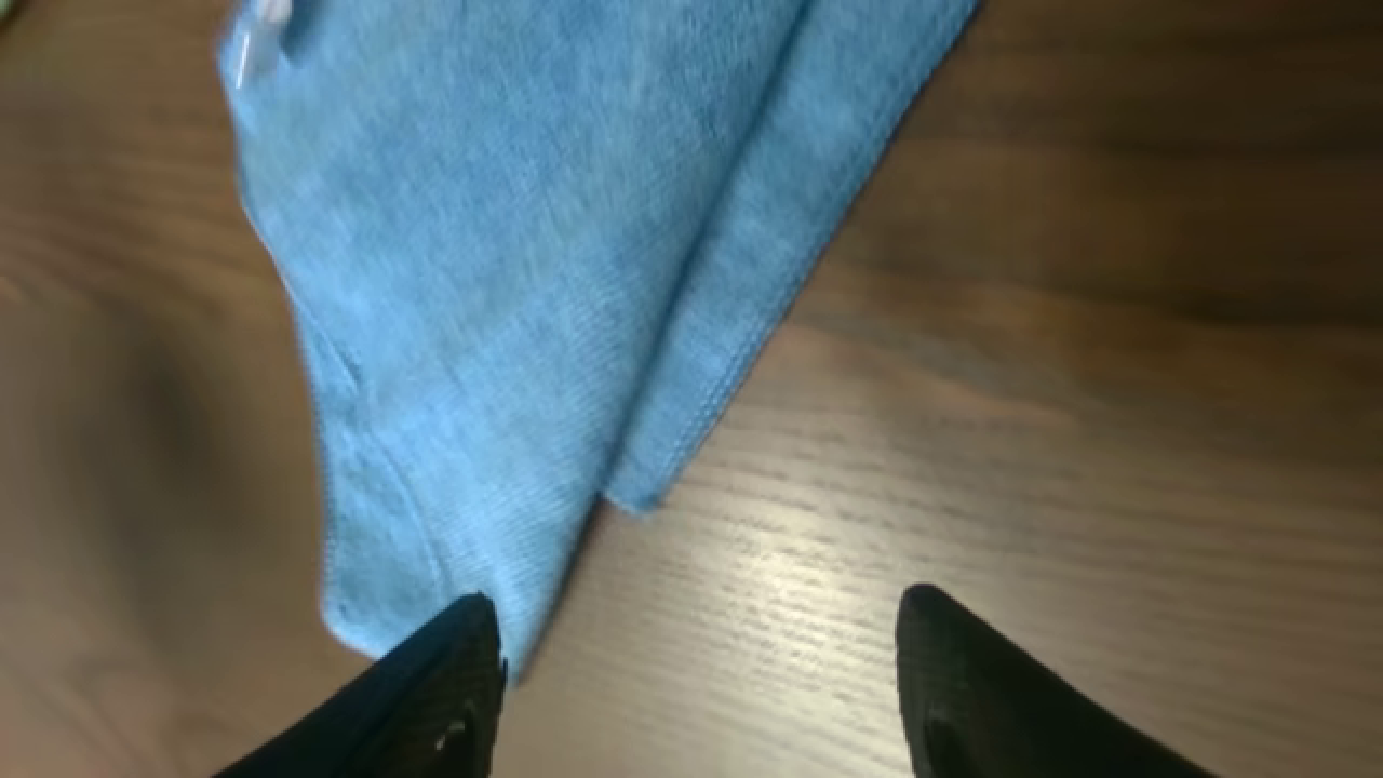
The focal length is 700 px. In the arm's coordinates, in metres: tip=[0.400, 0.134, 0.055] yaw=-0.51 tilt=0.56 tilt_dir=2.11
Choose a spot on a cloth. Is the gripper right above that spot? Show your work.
Cloth: at (554, 173)
Where the gripper would land: (827, 507)
Error right in the image ~ -0.060 m
Error up in the image ~ 0.070 m
Image right, in the arm's axes = (cos(yaw), sin(yaw)) = (cos(-0.51), sin(-0.51)) = (0.873, -0.488)
Image up, in the arm's axes = (-sin(yaw), cos(yaw)) = (0.488, 0.873)
Move = error right * image right + error up * image up = -0.060 * (0.873, -0.488) + 0.070 * (0.488, 0.873) = (-0.018, 0.090) m
Target = tip + move = (0.400, 0.134) + (-0.018, 0.090) = (0.382, 0.224) m
Distance to move = sqrt((-0.018)**2 + 0.090**2) = 0.092 m
Lined up (within 0.02 m)? 0.092 >= 0.02, so no
